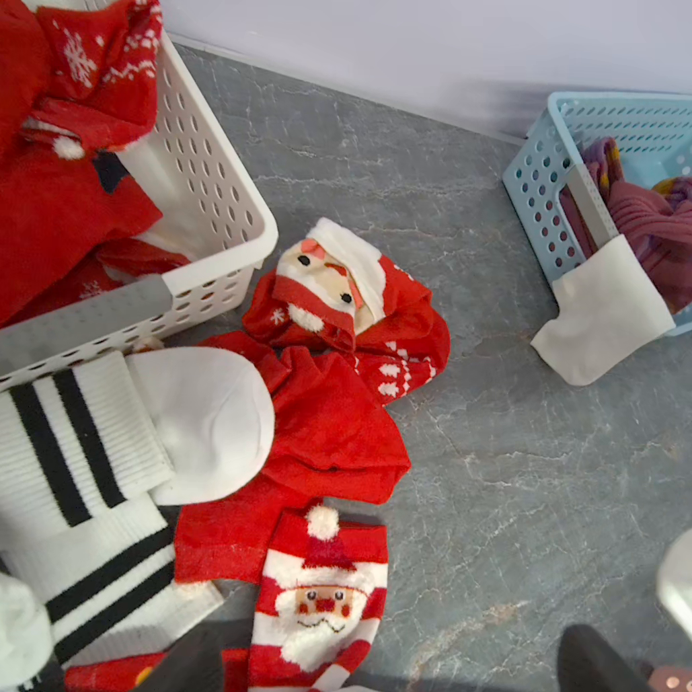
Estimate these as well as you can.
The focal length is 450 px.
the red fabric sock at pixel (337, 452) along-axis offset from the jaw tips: 16.4 centimetres
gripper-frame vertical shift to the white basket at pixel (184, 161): 8.4 centimetres up
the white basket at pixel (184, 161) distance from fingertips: 29.2 centimetres
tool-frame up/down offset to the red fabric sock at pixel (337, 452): 6.0 centimetres down
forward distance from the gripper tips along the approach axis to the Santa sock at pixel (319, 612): 11.4 centimetres
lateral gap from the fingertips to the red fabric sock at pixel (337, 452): 2.6 centimetres to the left
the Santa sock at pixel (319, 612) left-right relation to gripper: left
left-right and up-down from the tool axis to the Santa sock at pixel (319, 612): 3.5 centimetres to the left; 12.8 centimetres down
